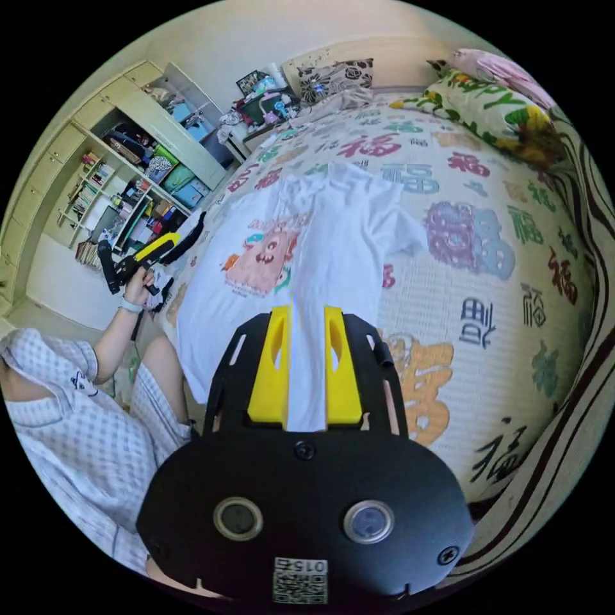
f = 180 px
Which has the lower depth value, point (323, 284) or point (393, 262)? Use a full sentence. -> Comparing point (323, 284) with point (393, 262), the nearer to the camera is point (393, 262).
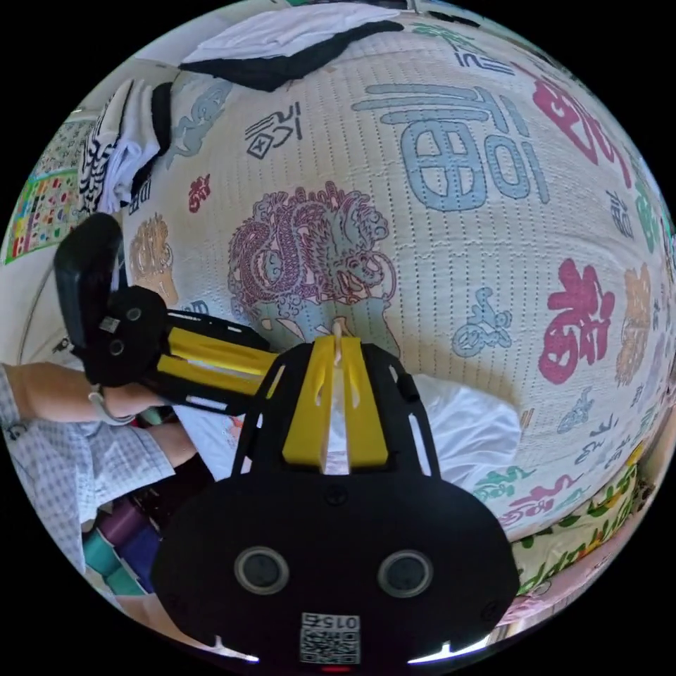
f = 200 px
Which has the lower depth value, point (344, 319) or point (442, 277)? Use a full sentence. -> Comparing point (344, 319) with point (442, 277), the nearer to the camera is point (442, 277).
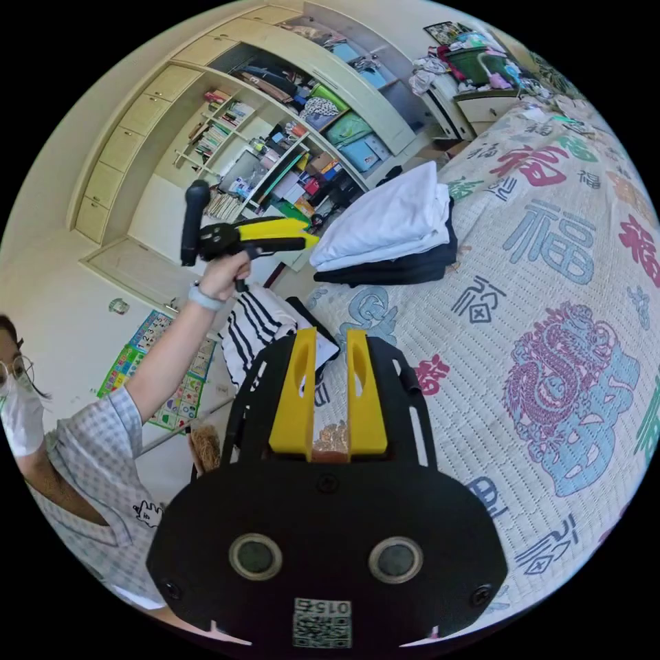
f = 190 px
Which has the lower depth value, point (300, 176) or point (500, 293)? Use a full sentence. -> Comparing point (300, 176) with point (500, 293), the nearer to the camera is point (500, 293).
